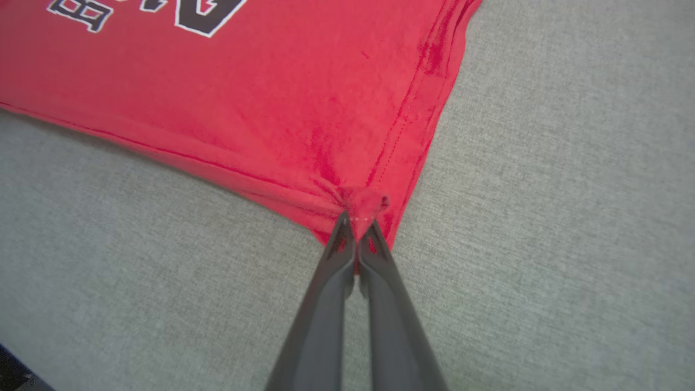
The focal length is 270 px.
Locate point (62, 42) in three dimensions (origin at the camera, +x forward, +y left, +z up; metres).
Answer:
(0.175, 0.200, 0.107)

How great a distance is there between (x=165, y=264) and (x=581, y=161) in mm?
223

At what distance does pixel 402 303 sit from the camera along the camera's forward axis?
0.212 feet

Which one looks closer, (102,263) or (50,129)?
(102,263)

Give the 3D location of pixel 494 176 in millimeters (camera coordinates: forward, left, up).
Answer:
(134, -76, 9)

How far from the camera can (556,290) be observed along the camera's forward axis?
11.8 cm

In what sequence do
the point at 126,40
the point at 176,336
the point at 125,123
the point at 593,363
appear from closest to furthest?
the point at 593,363 < the point at 176,336 < the point at 125,123 < the point at 126,40

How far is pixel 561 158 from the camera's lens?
0.135 meters

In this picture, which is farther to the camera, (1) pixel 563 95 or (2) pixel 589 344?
(1) pixel 563 95

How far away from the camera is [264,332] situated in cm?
12.5

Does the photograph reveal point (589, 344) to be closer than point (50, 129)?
Yes

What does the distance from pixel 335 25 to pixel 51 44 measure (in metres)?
0.203

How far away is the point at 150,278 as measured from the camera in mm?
137

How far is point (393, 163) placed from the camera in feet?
0.443

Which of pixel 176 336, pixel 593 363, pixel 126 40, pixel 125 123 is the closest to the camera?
pixel 593 363

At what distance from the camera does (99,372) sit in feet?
0.425

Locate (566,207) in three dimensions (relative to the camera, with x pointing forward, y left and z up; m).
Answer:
(0.128, -0.108, -0.007)

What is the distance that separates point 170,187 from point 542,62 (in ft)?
0.752

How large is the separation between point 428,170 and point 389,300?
0.087 m

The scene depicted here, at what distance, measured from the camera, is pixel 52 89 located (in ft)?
0.535

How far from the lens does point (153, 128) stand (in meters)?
0.149

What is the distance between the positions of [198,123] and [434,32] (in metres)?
0.148

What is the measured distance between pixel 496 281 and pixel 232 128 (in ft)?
0.506
